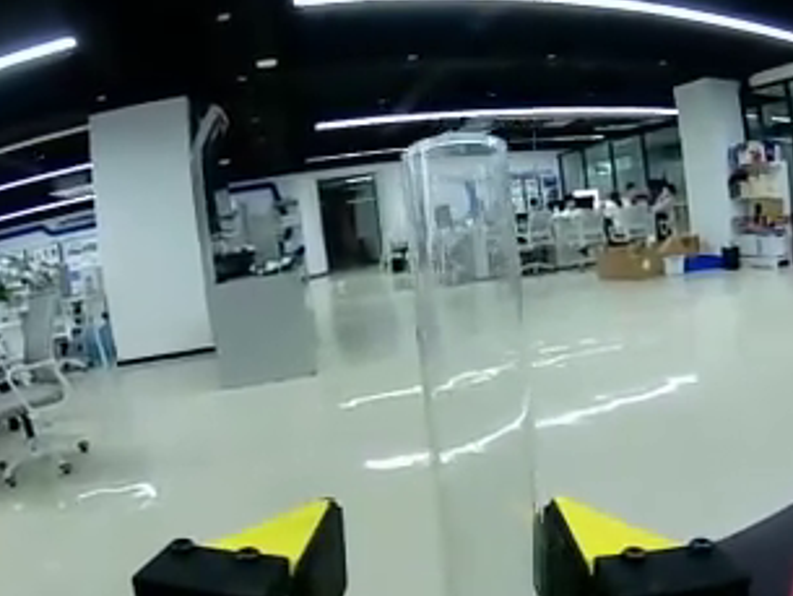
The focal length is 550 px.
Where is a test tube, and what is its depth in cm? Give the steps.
Pixel: (471, 337)
Opposite edges: (429, 460), (530, 452)
Apparent size = √((530 - 429)² + (460 - 452)²) = 101 px
Physical size ≈ 2.0 cm
Depth = focal length · physical size / apparent size = 550 · 2.0 / 101 = 10.9 cm
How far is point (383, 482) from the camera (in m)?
2.103
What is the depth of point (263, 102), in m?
5.219
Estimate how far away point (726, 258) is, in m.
5.809
